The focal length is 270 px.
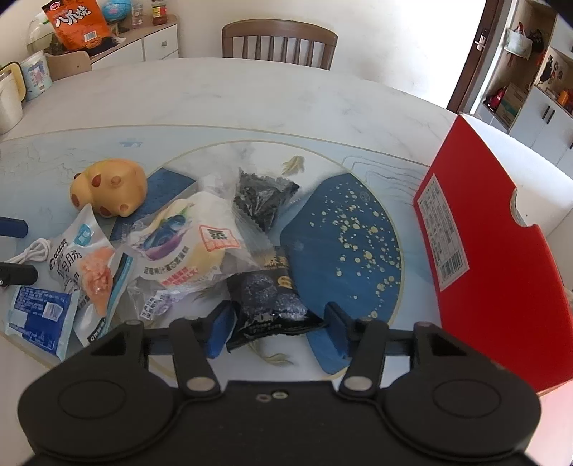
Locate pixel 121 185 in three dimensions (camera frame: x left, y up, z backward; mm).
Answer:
(119, 45, -170)

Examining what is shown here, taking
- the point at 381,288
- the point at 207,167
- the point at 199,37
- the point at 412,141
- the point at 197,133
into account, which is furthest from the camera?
the point at 199,37

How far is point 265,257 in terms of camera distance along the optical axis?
15.3 cm

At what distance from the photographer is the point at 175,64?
1.434 ft

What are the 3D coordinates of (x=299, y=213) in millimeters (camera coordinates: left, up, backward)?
(-16, 28, -225)

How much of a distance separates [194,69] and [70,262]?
44.6 centimetres

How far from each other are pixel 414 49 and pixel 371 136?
3.183ft

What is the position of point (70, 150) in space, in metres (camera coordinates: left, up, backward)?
(0.280, 0.127, -0.257)

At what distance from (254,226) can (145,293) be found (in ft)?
0.258

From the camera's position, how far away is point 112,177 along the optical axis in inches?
6.56

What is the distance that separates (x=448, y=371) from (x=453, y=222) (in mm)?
164

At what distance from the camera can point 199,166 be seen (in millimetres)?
248

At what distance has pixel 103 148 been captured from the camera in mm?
260

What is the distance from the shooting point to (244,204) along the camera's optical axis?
0.194 metres

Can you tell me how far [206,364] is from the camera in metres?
0.065

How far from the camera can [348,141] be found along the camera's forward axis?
0.302 m

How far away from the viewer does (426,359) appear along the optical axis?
0.200 feet

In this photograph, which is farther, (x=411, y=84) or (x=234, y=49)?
(x=411, y=84)

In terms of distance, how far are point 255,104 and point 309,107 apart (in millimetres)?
78

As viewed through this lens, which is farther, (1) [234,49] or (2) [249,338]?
(1) [234,49]

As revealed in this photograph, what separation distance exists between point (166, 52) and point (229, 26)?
0.296 m

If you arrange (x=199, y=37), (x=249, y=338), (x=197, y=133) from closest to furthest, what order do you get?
(x=249, y=338)
(x=197, y=133)
(x=199, y=37)

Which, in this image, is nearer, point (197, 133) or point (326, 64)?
point (197, 133)
